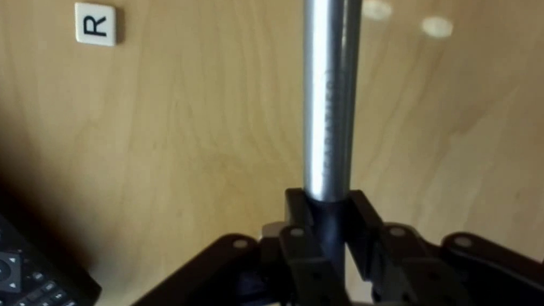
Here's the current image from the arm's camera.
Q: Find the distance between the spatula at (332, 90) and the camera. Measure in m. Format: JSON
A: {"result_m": 0.139}
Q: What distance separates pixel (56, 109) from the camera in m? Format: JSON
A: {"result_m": 0.211}
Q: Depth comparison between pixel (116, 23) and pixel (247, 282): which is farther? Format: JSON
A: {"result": "pixel (116, 23)"}
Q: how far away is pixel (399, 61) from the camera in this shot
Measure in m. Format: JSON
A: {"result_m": 0.215}
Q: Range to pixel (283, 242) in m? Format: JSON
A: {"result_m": 0.122}
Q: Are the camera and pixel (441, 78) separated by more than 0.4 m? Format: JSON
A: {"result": false}
